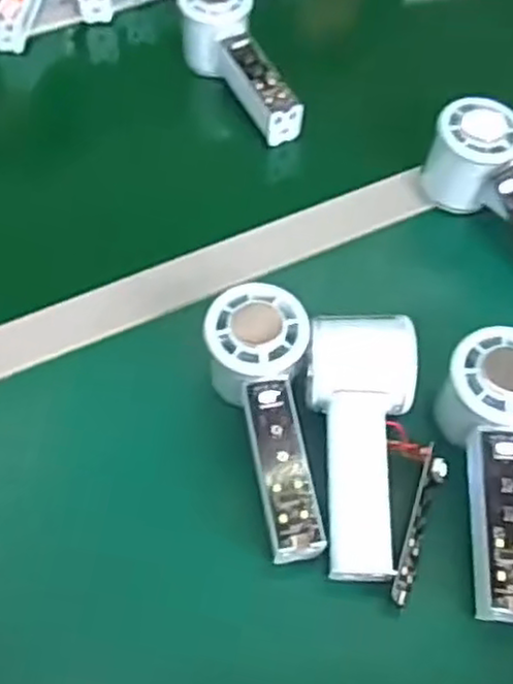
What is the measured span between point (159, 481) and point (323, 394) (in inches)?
4.36

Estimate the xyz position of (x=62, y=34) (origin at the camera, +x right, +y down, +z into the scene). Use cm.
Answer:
(-18.1, -28.5, 69.3)

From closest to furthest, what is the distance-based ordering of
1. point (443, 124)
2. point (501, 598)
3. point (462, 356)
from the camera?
point (501, 598) < point (462, 356) < point (443, 124)

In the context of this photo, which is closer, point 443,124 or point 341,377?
point 341,377

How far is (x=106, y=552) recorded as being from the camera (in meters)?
0.410

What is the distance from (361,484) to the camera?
38.6 cm

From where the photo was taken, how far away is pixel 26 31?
641 mm

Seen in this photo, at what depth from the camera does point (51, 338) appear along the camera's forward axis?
1.540 ft

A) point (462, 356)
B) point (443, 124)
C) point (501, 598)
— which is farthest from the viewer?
point (443, 124)

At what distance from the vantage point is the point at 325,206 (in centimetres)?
54.8

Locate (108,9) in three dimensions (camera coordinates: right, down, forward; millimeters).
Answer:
(-131, -293, 661)

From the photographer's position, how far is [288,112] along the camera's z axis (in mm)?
563

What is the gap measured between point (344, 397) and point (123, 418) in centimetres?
13.3

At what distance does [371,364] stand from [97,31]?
1.469 ft

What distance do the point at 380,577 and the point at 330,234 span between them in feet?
0.885

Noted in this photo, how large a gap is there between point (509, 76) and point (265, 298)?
1.045 m

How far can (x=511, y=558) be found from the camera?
0.358m

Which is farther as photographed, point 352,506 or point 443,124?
point 443,124

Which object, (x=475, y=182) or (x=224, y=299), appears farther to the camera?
(x=475, y=182)

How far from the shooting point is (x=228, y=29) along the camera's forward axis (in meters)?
0.596

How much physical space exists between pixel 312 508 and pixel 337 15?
114.5 centimetres

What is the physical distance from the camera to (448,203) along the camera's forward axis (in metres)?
0.532

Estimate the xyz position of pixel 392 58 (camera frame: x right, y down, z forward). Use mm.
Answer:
(238, -491, 1298)
